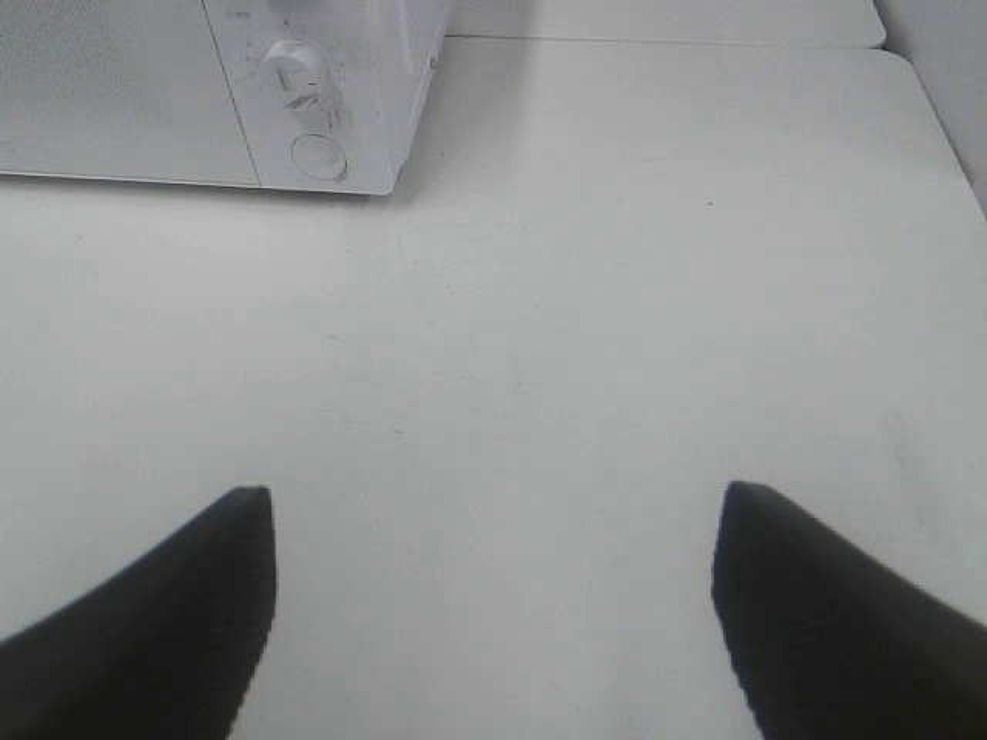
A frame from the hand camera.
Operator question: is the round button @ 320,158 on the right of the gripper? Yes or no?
No

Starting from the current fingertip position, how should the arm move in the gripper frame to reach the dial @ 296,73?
0.104 meters left, 0.058 meters up, 0.368 meters forward

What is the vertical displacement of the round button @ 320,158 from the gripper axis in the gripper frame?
0.004 meters up

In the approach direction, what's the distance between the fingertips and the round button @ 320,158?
0.417 meters

